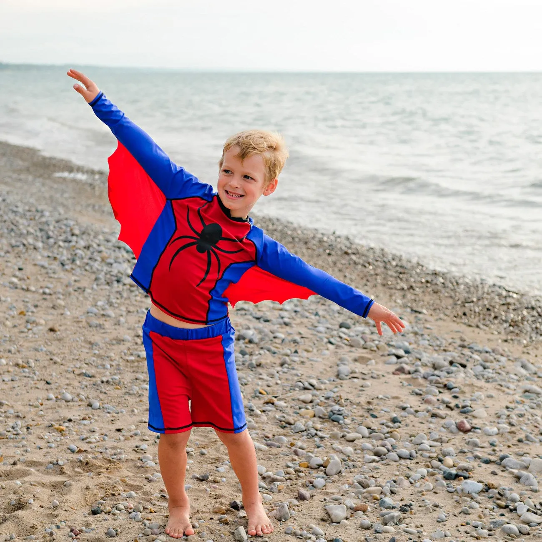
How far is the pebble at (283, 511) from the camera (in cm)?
363.5
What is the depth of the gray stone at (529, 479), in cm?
413.3
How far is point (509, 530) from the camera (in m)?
3.574
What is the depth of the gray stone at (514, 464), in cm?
434.4
